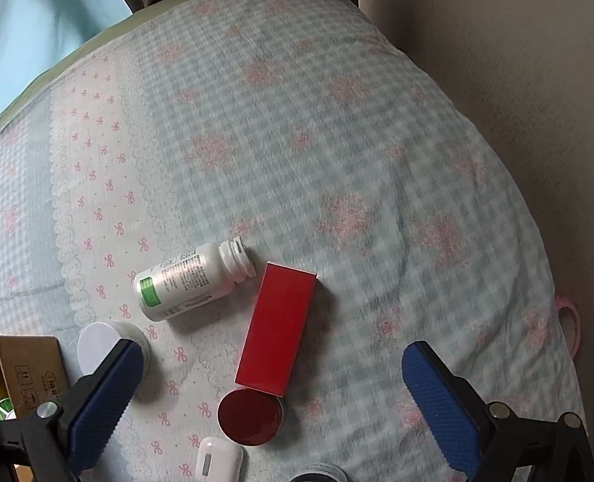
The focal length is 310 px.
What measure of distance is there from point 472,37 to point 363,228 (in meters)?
0.398

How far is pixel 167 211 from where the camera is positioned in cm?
30.4

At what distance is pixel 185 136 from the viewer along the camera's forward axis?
324 millimetres

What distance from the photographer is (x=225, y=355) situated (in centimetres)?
26.6

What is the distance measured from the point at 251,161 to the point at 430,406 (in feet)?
0.903

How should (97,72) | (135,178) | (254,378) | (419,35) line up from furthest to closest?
(419,35), (97,72), (135,178), (254,378)

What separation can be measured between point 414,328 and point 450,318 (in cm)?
3.7

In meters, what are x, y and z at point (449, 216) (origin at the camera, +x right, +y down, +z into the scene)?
(0.149, -0.025, 0.274)

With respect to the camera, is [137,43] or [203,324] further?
[137,43]

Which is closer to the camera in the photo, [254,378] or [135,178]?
[254,378]

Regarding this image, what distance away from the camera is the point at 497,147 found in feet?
1.396

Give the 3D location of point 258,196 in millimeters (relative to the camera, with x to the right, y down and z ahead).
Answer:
(-37, -44, 297)

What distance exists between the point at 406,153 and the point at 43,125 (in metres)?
0.556

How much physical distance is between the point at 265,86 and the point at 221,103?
0.180ft

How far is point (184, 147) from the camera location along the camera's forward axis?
320 millimetres

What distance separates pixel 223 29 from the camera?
36.6cm

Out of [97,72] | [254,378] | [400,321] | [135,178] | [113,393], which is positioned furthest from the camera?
[97,72]

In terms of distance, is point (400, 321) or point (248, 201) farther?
point (248, 201)

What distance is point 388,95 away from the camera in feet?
1.054

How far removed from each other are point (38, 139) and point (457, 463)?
1.997 feet

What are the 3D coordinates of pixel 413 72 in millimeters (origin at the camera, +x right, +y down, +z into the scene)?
(160, -226, 347)

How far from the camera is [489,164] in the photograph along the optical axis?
28.8 cm

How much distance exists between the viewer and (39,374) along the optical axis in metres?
0.224
